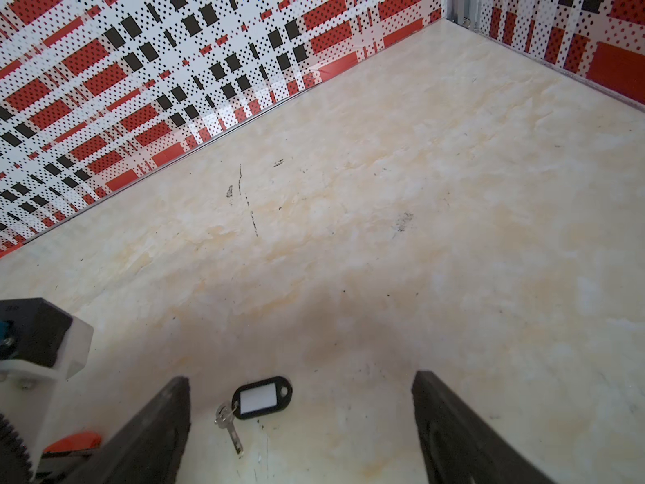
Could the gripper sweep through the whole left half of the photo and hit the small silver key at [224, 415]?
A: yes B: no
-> A
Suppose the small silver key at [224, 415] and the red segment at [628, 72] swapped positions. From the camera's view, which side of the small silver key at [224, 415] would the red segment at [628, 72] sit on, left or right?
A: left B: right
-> A
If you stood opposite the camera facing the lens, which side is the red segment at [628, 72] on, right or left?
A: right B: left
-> B
